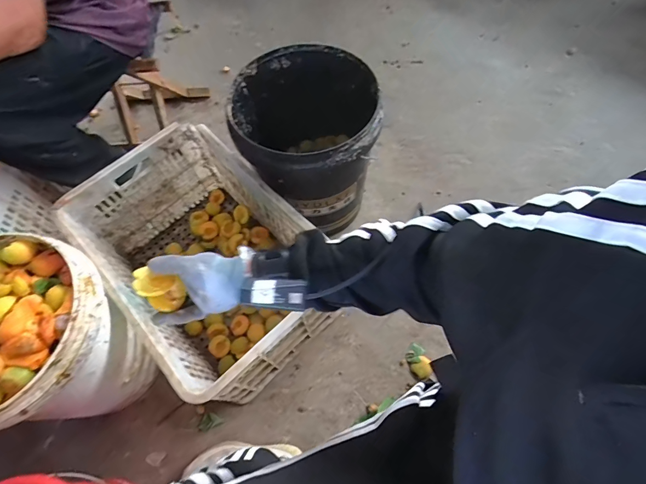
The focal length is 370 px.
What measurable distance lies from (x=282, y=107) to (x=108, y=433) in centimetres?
88.5

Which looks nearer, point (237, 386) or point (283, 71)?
point (237, 386)

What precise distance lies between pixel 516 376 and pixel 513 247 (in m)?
0.067

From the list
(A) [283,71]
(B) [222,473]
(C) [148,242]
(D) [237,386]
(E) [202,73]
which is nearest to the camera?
(B) [222,473]

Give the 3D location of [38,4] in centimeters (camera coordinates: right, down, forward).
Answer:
(-52.3, -43.8, 67.2)

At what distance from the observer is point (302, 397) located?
2.691 ft

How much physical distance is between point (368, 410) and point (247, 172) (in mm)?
575

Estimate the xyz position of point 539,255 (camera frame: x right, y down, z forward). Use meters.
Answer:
(0.108, 0.007, 0.182)

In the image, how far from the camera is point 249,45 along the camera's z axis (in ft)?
4.763

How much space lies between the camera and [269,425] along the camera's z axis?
802 mm

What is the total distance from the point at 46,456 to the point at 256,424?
49.0cm

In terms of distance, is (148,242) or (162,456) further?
(148,242)

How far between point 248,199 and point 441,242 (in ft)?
2.093

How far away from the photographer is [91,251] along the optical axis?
72.4cm

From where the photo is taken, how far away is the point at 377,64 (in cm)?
145.7

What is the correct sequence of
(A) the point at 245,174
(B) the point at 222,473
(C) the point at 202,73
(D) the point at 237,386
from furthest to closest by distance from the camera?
1. (C) the point at 202,73
2. (A) the point at 245,174
3. (D) the point at 237,386
4. (B) the point at 222,473

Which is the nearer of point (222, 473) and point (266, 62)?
point (222, 473)

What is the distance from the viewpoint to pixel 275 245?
94.6cm

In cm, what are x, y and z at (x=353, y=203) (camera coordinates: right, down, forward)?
(8.2, -10.3, 97.1)

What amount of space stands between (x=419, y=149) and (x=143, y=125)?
946 mm

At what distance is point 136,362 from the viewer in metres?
0.762

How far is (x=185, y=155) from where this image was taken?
0.909 meters

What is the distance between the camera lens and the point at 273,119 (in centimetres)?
96.2
